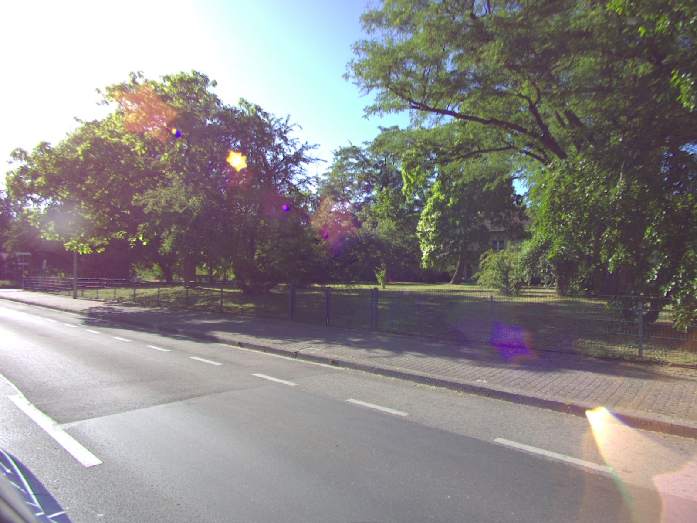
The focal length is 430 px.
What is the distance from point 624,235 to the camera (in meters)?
7.32

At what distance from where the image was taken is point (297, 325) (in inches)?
482

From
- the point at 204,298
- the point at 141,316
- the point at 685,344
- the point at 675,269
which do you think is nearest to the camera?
the point at 685,344

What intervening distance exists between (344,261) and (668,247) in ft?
38.4

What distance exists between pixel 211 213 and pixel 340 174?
3198 cm

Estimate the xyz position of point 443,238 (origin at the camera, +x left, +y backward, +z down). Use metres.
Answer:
(-6.68, -30.10, -1.59)

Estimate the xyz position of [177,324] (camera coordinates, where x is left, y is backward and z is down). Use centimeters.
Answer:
(519, -1343, 184)

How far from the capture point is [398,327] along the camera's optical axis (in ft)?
35.2

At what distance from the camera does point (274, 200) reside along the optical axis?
15.3m

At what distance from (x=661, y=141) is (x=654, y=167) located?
95 cm

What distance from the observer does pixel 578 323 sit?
9.00 meters

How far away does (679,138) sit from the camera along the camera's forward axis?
7.50m

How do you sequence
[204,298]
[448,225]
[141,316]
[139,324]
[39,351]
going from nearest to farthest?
1. [39,351]
2. [139,324]
3. [141,316]
4. [204,298]
5. [448,225]

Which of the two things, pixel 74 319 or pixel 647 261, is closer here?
pixel 647 261

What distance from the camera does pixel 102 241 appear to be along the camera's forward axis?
25.4 m

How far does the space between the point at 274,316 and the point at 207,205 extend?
3890 millimetres

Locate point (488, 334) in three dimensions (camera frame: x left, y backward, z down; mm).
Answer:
(-3000, -9179, 1524)

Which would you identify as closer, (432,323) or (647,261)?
(647,261)

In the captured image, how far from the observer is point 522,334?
8823 mm

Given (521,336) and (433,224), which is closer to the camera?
(521,336)

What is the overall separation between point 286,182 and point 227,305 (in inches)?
201

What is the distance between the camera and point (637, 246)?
7322 mm

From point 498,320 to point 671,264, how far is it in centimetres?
358
